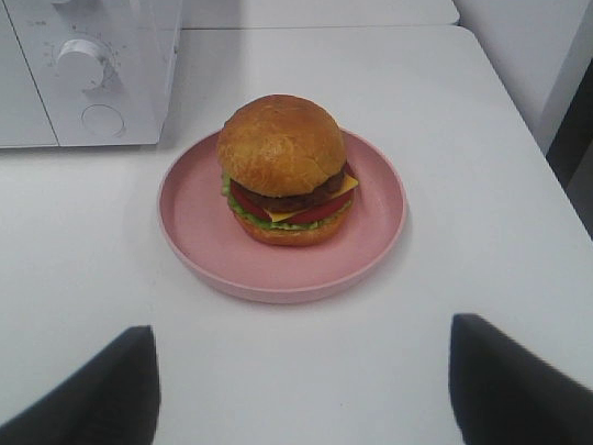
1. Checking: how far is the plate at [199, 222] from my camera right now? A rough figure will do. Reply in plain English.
Depth: 47 centimeters.
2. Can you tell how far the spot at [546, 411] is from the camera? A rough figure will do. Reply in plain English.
Roughly 8 centimeters.
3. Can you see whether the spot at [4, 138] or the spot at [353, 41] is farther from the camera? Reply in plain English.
Farther: the spot at [353, 41]
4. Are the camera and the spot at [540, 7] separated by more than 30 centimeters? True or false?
true
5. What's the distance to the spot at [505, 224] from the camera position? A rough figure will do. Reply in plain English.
The depth is 48 centimeters.
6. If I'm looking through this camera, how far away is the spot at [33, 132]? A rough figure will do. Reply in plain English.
Around 50 centimeters.
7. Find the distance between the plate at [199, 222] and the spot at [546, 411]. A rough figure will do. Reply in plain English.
~40 centimeters
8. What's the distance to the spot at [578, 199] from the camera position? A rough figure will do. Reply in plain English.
Its depth is about 64 centimeters.
